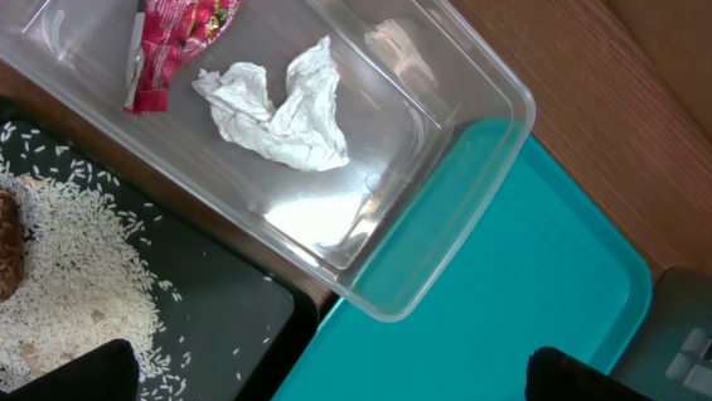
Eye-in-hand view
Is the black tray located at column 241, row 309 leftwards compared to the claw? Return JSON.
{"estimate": true}
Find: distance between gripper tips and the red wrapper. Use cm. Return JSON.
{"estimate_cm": 27.0}
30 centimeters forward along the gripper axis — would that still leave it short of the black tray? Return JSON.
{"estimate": false}
